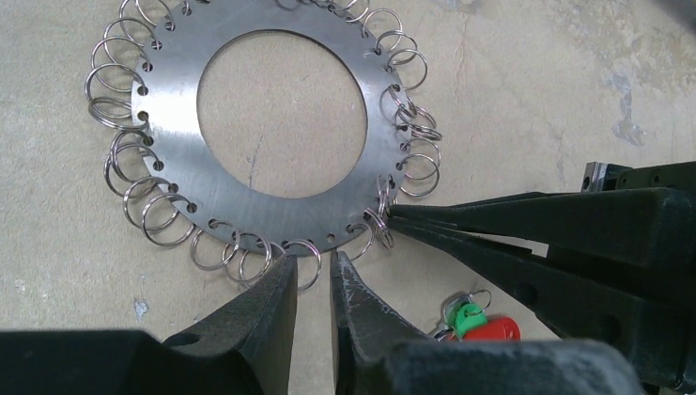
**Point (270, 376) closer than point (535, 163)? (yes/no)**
yes

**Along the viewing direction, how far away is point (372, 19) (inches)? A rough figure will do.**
roughly 9 inches

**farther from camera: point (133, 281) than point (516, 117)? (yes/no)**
no

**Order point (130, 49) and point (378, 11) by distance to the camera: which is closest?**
point (130, 49)

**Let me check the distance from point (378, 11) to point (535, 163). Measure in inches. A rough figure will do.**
roughly 5 inches

